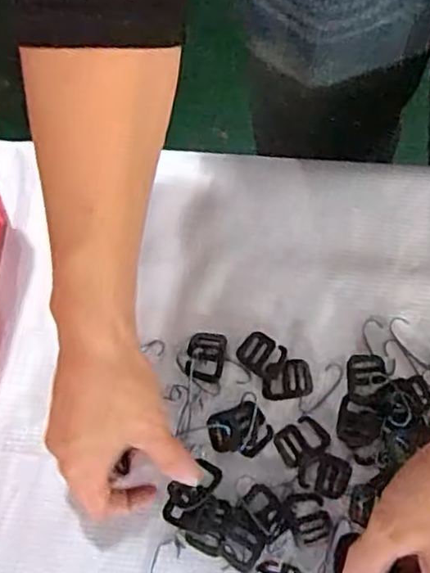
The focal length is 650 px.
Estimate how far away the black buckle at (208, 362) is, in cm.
43.6
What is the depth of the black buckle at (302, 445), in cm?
41.8
